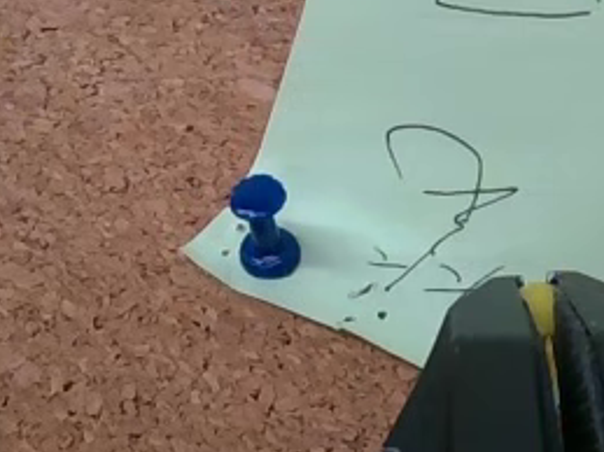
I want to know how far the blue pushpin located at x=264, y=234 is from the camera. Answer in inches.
4.5 inches
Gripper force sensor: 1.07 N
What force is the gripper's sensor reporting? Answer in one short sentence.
The gripper's force sensor is reporting 1.07 N.
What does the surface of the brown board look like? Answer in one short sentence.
It has a speckled, grainy cork texture in shades of brown.
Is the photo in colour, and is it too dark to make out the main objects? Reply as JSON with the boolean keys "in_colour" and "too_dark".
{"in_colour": true, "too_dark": false}
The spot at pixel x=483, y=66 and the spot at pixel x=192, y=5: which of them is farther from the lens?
the spot at pixel x=192, y=5
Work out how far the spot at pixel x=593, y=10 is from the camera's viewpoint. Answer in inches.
4.2 inches
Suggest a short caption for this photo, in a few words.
Note pinned to a corkboard
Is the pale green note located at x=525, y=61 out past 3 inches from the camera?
yes
